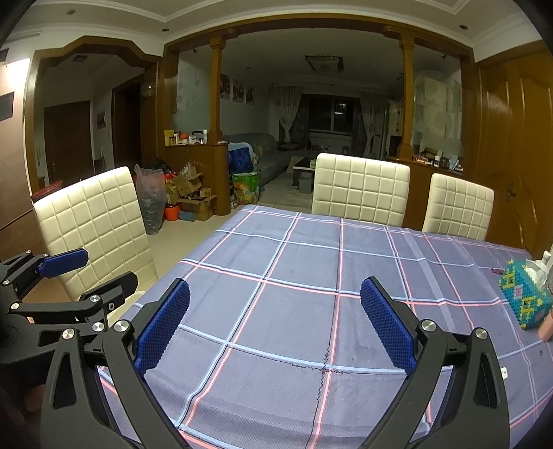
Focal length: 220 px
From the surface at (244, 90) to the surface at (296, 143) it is 1.95 m.
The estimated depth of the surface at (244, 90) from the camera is 4.04 m.
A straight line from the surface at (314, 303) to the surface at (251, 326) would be 0.12 m long.
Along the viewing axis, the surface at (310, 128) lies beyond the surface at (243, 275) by 4.68 m.
